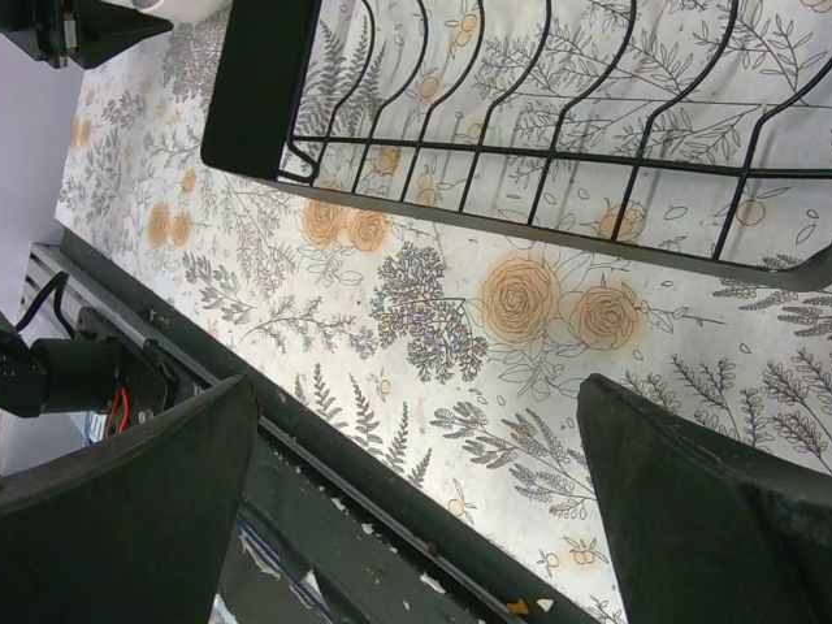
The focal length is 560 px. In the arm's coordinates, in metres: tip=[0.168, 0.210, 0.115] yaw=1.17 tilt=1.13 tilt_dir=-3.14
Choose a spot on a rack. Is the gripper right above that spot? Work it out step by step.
Rack: at (403, 87)
Going straight down, the gripper lands at: (589, 384)
Gap right in the image ≈ -0.100 m
Gap up in the image ≈ 0.163 m
Image right, in the arm's axes = (cos(yaw), sin(yaw)) = (cos(1.17), sin(1.17)) = (0.390, 0.921)
Image up, in the arm's axes = (-sin(yaw), cos(yaw)) = (-0.921, 0.390)
Move = gap right · image right + gap up · image up = -0.100 · (0.390, 0.921) + 0.163 · (-0.921, 0.390) = (-0.189, -0.029) m
Goal = tip + move = (0.168, 0.210) + (-0.189, -0.029) = (-0.021, 0.181) m
Distance to move = √((-0.189)² + (-0.029)²) = 0.191 m
Lined up (within 0.02 m)? 0.191 ≥ 0.02, so no
